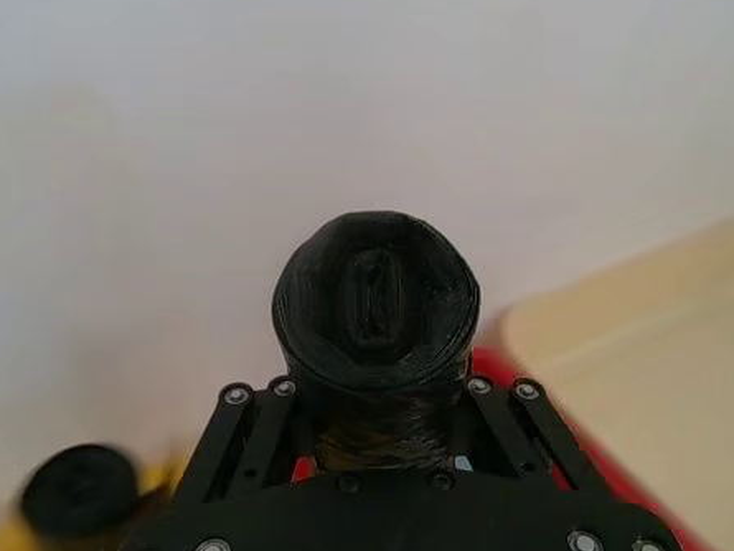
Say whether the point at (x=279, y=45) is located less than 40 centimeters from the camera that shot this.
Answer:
yep
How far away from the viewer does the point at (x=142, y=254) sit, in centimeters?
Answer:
31.6 centimeters
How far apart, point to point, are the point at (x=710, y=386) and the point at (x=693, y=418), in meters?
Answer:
0.043 meters
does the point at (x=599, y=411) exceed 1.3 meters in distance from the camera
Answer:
nope
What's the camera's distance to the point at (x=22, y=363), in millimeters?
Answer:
314 millimeters
